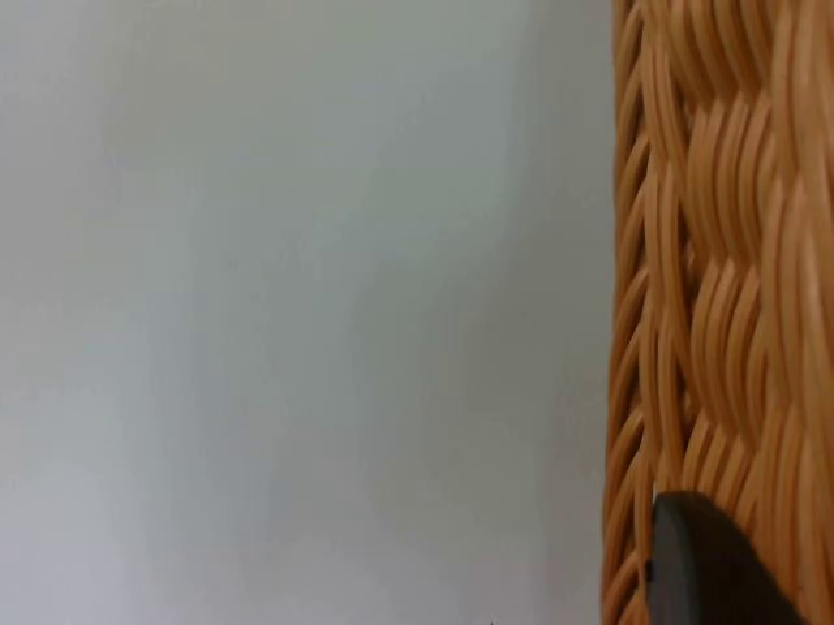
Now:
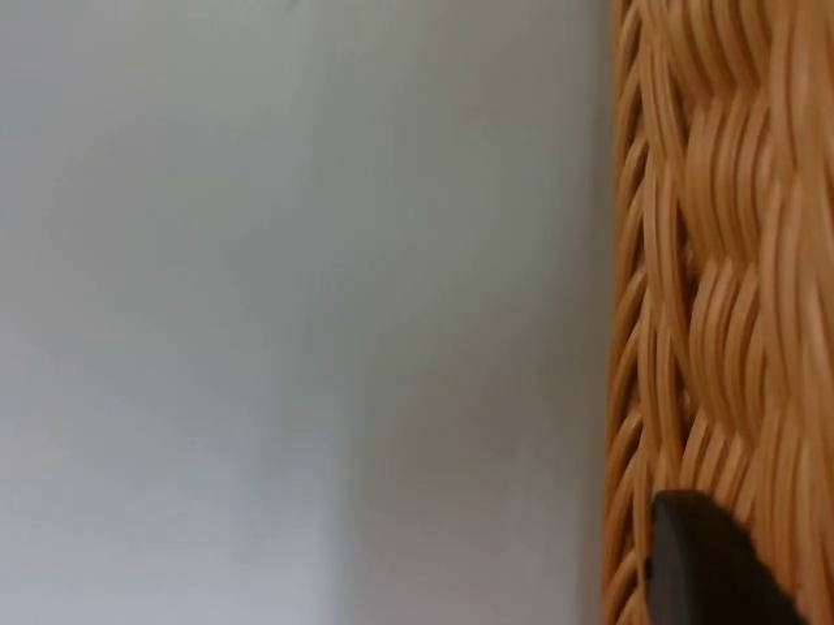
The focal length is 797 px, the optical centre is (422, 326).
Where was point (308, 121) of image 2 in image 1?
out of view
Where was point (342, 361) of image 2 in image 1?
[429, 79]
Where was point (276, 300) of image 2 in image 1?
[397, 30]
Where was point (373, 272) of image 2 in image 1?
[451, 32]
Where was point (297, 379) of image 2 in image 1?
[403, 80]
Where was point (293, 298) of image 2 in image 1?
[406, 32]
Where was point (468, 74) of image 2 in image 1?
out of view
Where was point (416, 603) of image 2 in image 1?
[458, 242]
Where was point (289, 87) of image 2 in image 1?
out of view
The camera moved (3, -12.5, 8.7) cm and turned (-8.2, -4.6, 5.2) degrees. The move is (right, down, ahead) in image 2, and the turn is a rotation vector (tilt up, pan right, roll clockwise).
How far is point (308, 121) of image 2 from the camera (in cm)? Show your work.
Match in image 1: out of view, so can't triangulate
Estimated depth ≈ 15.6 cm
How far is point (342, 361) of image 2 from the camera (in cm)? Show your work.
Match in image 1: (429, 79)
Lens distortion: small
With the camera's turn undone = (429, 79) rotated by (8.2, 4.6, -5.2) degrees = (466, -56)
Disparity in y = -56 - 361 = -417 px
Pixels from centre = -56 - 326 = -382 px
Depth = (focal length · move down - pixels from centre · move ahead) / disparity = (797 · (-12.5) - (-382) · 8.7) / (-417) = (-9962.5 - (-3323.4)) / (-417) = -6639.1 / (-417) = 15.9 cm
